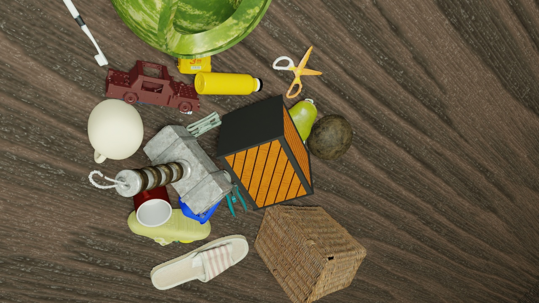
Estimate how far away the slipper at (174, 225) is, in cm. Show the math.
Edge pixels: (130, 229), (210, 225)
Physical size parallel to the image plane ≈ 18.6 cm
Size in the image = √((210 − 130)² + (229 − 225)²) = 80 px
Focal length ≈ 390 px
Depth = focal length × physical size ÷ size in the image = 390 × 18.6 ÷ 80 = 90.7 cm
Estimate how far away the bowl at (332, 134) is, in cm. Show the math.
Edge pixels: (307, 138), (352, 138)
Physical size parallel to the image plane ≈ 11.3 cm
Size in the image = 352 − 307 = 45 px
Depth = focal length × physical size ÷ size in the image = 390 × 11.3 ÷ 45 = 97.9 cm
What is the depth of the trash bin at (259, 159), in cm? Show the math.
Edge pixels: (245, 106), (281, 203)
Physical size parallel to the image plane ≈ 22.1 cm
Size in the image = √((281 − 245)² + (203 − 106)²) = 103 px
Depth = focal length × physical size ÷ size in the image = 390 × 22.1 ÷ 103 = 83.7 cm
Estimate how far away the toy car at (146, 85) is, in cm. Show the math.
Edge pixels: (105, 78), (198, 94)
Physical size parallel to the image plane ≈ 17.6 cm
Size in the image = √((198 − 105)² + (94 − 78)²) = 94 px
Depth = focal length × physical size ÷ size in the image = 390 × 17.6 ÷ 94 = 73.0 cm
